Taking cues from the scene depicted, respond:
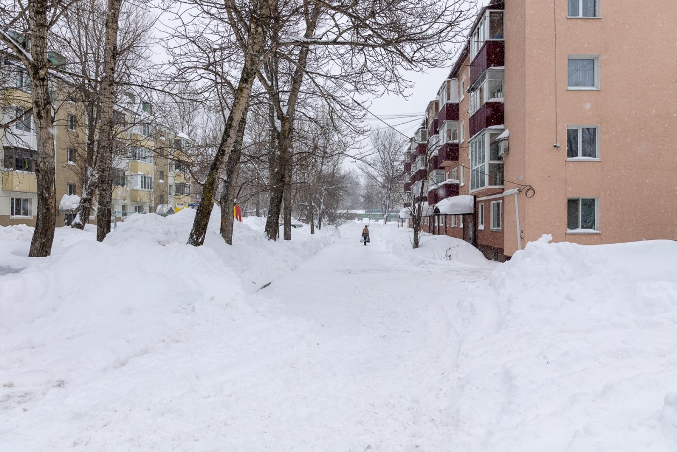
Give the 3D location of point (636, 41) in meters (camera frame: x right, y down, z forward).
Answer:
(10.76, -6.65, 14.21)

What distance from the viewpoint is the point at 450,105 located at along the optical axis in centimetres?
2378

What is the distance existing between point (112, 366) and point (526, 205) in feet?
46.2

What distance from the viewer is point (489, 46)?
1666 centimetres

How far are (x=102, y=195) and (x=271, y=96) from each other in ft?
20.7

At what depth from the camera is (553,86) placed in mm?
14430

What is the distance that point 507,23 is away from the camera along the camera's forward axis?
16.4 m

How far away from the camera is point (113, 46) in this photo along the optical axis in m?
8.79

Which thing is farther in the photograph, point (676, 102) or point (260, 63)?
point (676, 102)

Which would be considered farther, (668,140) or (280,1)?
(668,140)

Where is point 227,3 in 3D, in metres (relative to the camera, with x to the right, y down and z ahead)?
(-2.44, -4.89, 8.66)

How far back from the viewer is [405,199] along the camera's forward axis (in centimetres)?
5147

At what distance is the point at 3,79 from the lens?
8867 mm

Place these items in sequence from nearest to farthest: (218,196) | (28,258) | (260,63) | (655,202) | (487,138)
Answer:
(28,258) → (260,63) → (655,202) → (487,138) → (218,196)

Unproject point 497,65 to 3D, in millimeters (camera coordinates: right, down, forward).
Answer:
(6709, -6778, 16625)

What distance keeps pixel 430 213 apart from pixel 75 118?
2070 centimetres

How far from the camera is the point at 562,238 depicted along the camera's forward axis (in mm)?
14430

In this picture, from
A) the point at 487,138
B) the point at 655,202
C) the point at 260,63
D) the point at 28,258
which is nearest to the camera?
the point at 28,258

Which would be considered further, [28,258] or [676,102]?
[676,102]

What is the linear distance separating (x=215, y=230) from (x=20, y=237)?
5.73 metres

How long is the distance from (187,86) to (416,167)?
110ft

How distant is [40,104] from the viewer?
702 centimetres

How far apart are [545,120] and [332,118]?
8.40 meters
